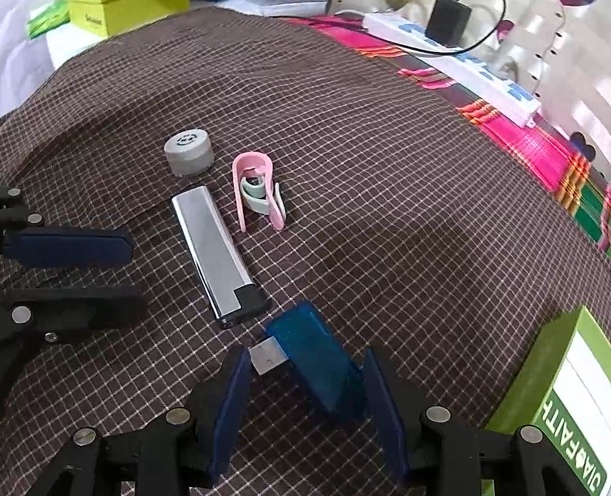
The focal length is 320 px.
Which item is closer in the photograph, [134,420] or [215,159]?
[134,420]

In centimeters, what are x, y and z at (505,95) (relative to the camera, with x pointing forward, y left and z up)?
(28.7, -22.5, 17.8)

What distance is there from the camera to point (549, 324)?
0.143 meters

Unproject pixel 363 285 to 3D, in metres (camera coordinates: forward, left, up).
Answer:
(0.154, -0.028, -0.018)

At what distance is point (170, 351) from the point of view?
12.7 cm

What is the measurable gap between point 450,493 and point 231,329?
11.0 cm

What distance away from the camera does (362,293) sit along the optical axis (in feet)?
0.498

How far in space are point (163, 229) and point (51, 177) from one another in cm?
11.2

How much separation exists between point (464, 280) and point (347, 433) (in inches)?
4.13

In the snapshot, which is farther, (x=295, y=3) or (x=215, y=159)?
(x=295, y=3)

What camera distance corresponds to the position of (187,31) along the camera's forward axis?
12.27 inches

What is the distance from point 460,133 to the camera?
0.249 metres

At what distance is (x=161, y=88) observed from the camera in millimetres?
233

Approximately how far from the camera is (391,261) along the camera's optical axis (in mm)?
165

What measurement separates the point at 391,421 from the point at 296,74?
0.276 m

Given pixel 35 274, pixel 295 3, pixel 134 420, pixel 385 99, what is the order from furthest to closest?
pixel 295 3 → pixel 385 99 → pixel 35 274 → pixel 134 420

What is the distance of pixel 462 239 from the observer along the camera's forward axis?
0.593ft

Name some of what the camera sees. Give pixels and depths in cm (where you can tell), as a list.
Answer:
- pink clip [256, 187]: 16.2 cm
- green box [590, 414]
- grey cap [189, 151]: 16.4 cm
- silver lighter [216, 256]: 14.3 cm
